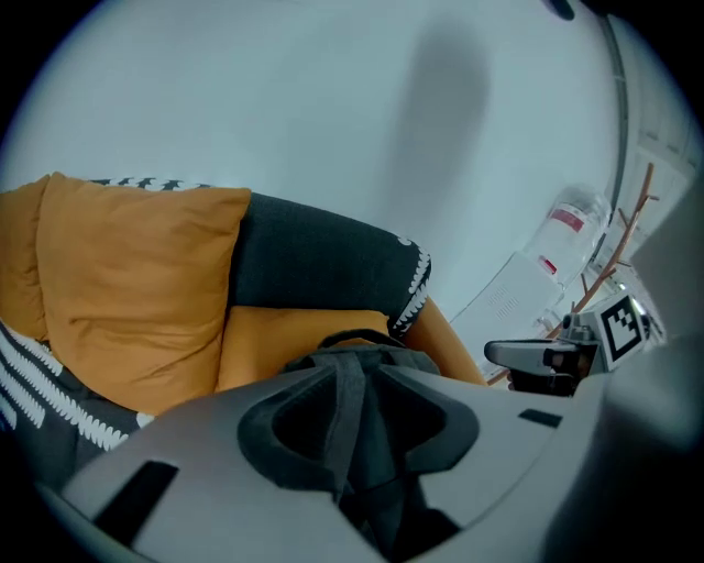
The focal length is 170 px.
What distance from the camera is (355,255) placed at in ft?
1.113

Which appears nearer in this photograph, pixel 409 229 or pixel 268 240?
pixel 268 240

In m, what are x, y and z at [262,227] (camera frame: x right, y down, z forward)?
(-0.161, -0.096, 0.254)

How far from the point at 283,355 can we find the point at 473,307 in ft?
3.017

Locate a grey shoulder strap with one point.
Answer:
(349,411)

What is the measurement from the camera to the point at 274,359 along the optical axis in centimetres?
22.8

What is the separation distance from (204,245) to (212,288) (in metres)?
0.059

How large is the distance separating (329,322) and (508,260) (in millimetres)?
871

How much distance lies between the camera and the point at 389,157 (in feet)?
0.935

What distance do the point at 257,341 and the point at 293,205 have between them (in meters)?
0.248

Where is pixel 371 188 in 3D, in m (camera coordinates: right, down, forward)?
(0.031, -0.200, 0.321)

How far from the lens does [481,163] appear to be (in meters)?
0.317

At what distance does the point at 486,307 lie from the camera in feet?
2.338

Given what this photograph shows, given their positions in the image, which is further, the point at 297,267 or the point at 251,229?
the point at 297,267

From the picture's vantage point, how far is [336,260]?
32.4 centimetres

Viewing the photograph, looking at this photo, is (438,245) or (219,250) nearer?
(219,250)

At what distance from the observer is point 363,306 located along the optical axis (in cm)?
38.7

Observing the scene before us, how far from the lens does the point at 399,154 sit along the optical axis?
28.3cm
